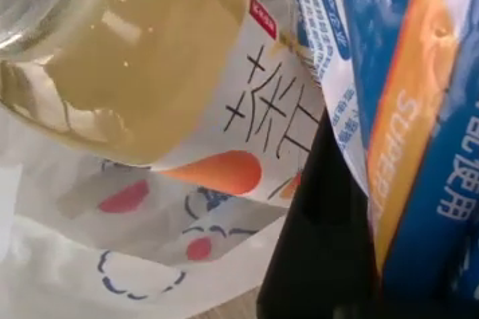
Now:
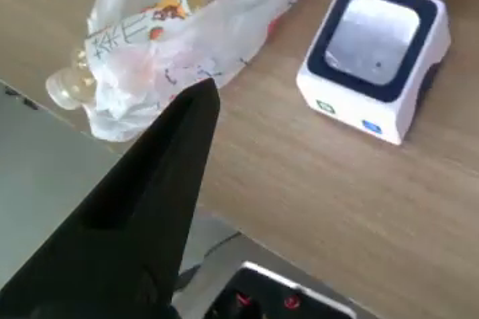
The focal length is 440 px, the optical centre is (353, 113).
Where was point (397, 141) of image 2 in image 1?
out of view
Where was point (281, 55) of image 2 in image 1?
hidden
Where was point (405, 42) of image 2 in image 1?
out of view
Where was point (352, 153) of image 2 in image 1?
out of view
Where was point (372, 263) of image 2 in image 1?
out of view
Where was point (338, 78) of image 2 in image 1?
out of view
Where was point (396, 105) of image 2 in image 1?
out of view
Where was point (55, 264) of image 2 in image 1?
on the gripper
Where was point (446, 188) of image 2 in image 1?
out of view
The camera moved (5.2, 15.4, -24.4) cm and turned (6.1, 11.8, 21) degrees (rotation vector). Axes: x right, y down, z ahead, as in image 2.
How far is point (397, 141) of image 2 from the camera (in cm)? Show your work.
Match in image 1: out of view, so can't triangulate
Depth ≈ 37.3 cm
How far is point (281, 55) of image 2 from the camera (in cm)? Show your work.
Match in image 1: hidden, so can't triangulate
Depth ≈ 44.1 cm
